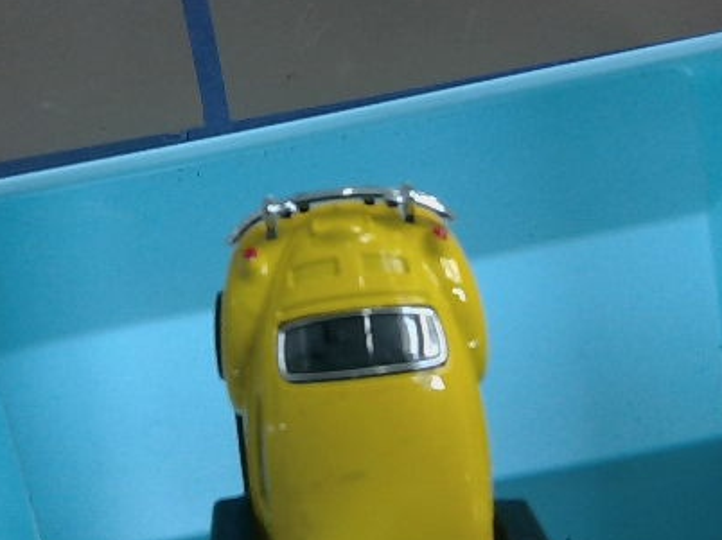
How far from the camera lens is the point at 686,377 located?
0.36 m

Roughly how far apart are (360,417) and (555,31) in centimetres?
23.6

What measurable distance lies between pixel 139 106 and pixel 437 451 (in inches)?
9.05

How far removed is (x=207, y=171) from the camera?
0.33 metres

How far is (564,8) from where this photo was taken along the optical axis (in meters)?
0.33

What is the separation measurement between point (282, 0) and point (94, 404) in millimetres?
183

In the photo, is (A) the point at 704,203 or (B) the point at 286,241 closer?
(B) the point at 286,241

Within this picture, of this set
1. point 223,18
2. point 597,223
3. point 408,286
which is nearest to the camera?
point 408,286

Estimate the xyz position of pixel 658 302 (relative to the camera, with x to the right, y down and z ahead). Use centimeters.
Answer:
(12.2, 1.3, 35.1)

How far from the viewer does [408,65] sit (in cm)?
32.7

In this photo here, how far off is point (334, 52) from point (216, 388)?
146 millimetres

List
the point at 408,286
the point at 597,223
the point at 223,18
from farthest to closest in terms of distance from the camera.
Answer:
the point at 597,223
the point at 223,18
the point at 408,286

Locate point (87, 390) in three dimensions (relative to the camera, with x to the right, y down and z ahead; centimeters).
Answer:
(-11.5, 5.0, 34.5)

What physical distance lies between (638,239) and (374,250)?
0.745ft

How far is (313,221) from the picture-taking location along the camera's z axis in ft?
0.50

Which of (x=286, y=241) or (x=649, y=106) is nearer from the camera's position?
(x=286, y=241)

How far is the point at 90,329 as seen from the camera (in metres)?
0.34

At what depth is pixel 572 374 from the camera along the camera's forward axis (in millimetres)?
355

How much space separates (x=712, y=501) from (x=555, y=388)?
0.09 meters

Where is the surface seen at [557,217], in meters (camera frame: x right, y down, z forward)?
(0.079, -0.021, 0.342)

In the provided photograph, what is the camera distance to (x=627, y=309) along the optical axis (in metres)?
0.35

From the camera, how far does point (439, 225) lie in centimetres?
15.6

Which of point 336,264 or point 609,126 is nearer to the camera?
point 336,264
